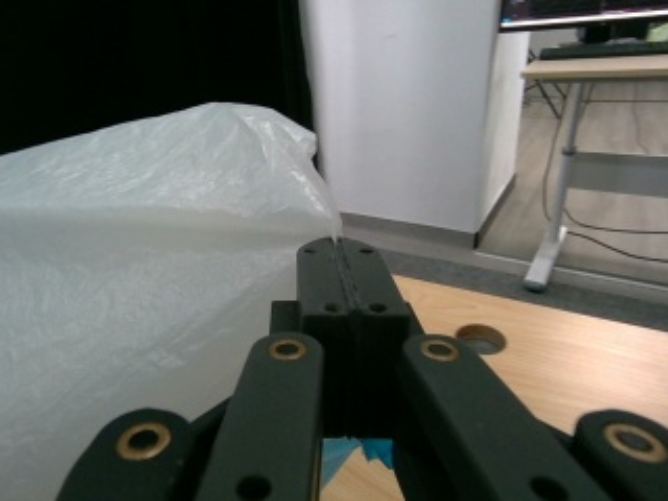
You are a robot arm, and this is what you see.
Prompt: Let me know the depth of the surface at (637,264). Answer in inches. Tell me briefly.
Response: Approximately 69.1 inches.

Prompt: How far is the surface at (295,218) from me, looking through this camera? Answer in inches. Tell me briefly.
Response: Around 5.8 inches.

Prompt: i need the depth for the surface at (414,406)
Answer in inches. Tell me briefly.
Response: Close to 2.6 inches.

Prompt: From where this photo was taken, how far away is the surface at (643,408)? Answer in inches. Tell me briefly.
Response: Depth: 15.4 inches.

Prompt: Quick one: depth of the surface at (483,264)? Answer in inches. Tell me briefly.
Response: Approximately 71.9 inches.

Prompt: Compute the depth of the surface at (243,280) in camera coordinates. Answer in inches. Tell me briefly.
Response: About 5.8 inches from the camera.

